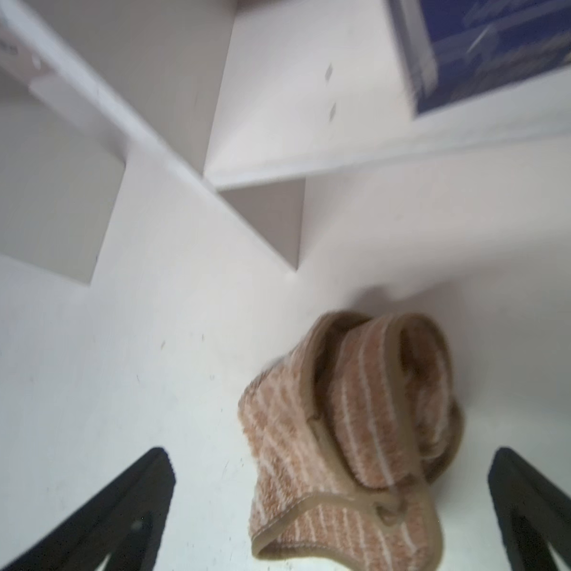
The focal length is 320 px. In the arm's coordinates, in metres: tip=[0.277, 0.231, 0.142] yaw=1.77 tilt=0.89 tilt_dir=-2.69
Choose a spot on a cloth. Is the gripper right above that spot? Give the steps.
Cloth: at (346, 435)
Spot straight below the gripper: (374, 449)
Error right in the image ≈ -0.014 m
Error up in the image ≈ 0.005 m
Image right, in the arm's axes = (cos(yaw), sin(yaw)) = (cos(1.77), sin(1.77)) = (-0.198, 0.980)
Image up, in the arm's axes = (-sin(yaw), cos(yaw)) = (-0.980, -0.198)
Move = error right × image right + error up × image up = -0.014 × (-0.198, 0.980) + 0.005 × (-0.980, -0.198) = (-0.002, -0.015) m
New position = tip + move = (0.277, 0.231) + (-0.002, -0.015) = (0.275, 0.216) m
Distance to move = √((-0.002)² + (-0.015)²) = 0.015 m
Lined up (within 0.02 m)? 0.015 < 0.02, so yes
